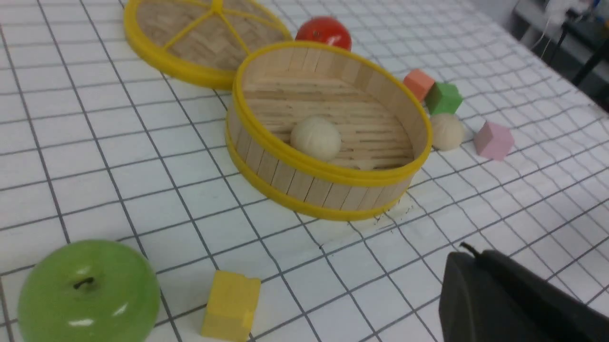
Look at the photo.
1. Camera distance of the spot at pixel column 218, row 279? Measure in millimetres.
About 315 mm
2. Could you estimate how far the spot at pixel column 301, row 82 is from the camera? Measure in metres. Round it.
About 0.52 m
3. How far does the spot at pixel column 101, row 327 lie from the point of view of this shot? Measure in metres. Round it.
About 0.24 m
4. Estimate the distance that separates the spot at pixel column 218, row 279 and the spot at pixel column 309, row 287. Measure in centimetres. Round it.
About 9 cm
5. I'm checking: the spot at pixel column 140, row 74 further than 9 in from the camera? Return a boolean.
True
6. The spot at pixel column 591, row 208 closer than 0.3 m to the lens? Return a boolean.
False
